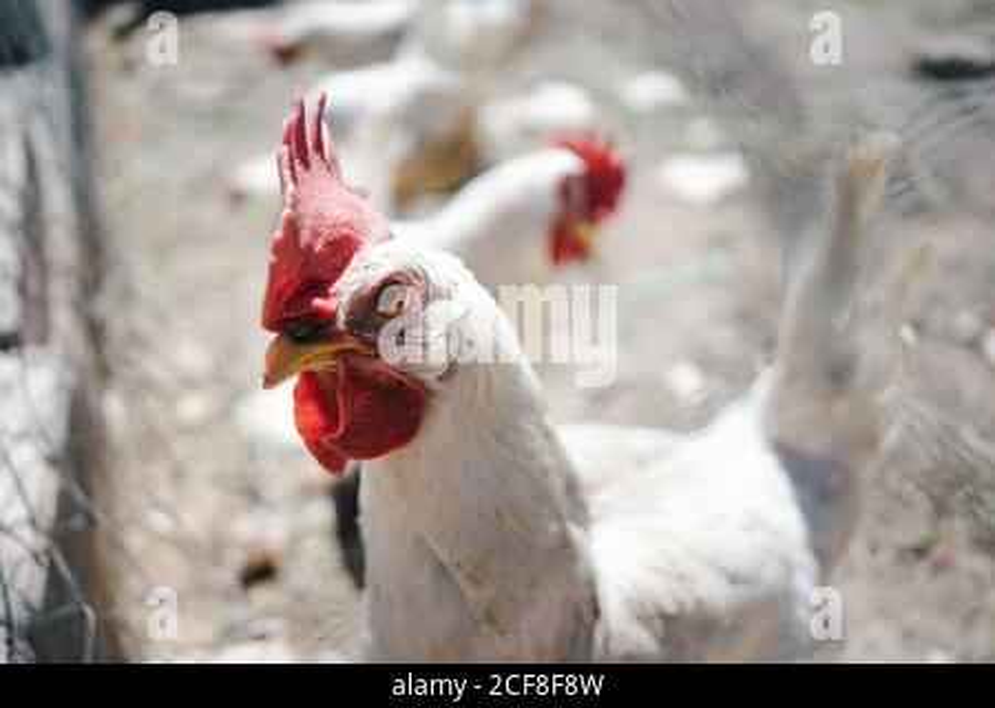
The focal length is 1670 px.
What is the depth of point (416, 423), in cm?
52.8
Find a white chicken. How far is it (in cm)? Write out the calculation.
Position in the image: (551, 487)
Endpoints: (268, 368), (852, 523)
Span in the image = sqrt((852 - 268)^2 + (523 - 368)^2) = 604 px
Real span: about 21.0 cm
Depth = focal length * real span / span in the image = 1670 * 21.0 / 604 = 58.1 cm
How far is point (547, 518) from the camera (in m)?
0.56
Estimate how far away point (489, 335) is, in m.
0.52
